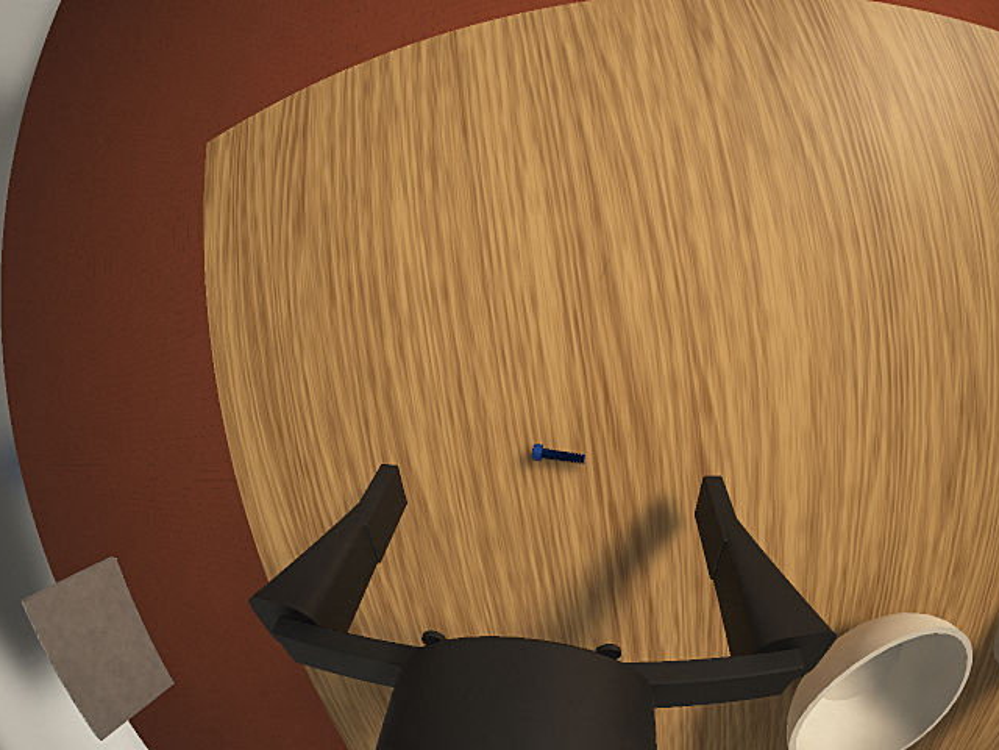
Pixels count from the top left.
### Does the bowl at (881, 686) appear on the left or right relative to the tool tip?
Right.

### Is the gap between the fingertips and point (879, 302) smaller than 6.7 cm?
No.

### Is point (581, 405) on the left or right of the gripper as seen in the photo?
Right.

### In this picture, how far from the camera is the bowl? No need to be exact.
15 cm.

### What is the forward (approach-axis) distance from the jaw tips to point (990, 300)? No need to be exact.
3 cm.

